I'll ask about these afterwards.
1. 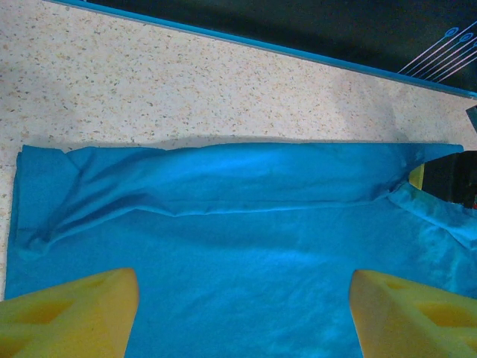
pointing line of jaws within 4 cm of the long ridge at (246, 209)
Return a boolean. False
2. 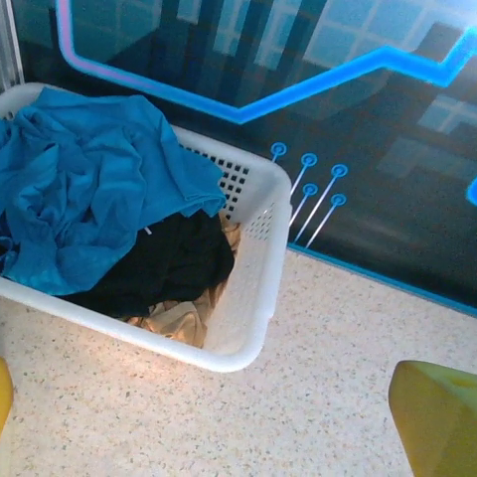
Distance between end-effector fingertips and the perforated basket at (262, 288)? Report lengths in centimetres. 26.2 cm
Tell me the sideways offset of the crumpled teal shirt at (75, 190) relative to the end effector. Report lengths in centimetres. 12.5 cm to the left
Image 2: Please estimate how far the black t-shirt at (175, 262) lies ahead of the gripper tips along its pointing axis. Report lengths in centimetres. 27.4 cm
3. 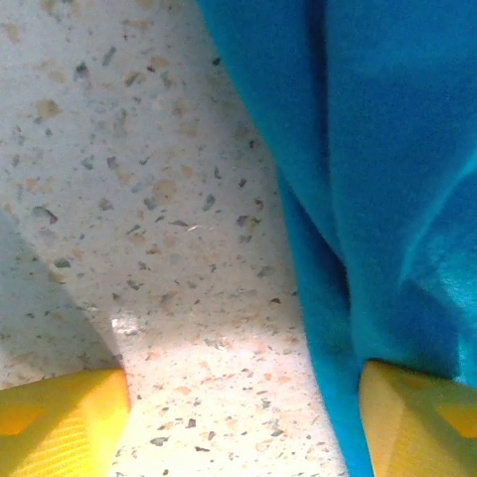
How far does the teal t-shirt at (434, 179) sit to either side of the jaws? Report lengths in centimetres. 3.5 cm to the right
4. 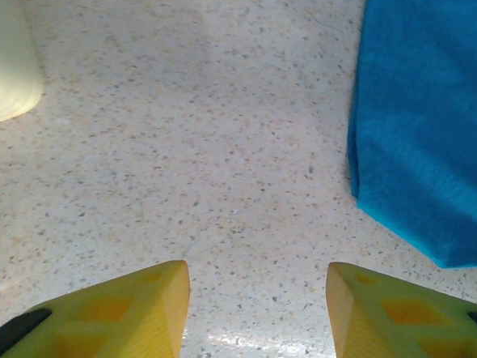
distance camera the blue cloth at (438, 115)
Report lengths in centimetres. 24.7 cm
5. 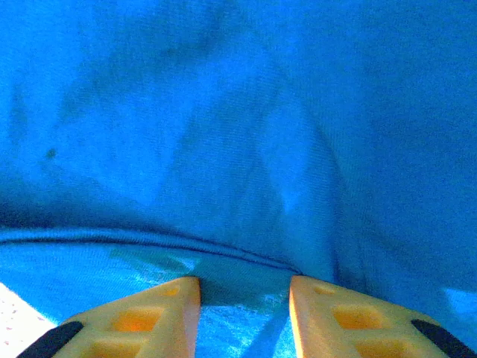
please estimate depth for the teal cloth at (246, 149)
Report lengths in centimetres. 7.3 cm
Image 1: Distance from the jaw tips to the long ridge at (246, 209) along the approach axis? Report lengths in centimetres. 18.6 cm
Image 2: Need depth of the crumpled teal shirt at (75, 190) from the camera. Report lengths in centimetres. 38.8 cm
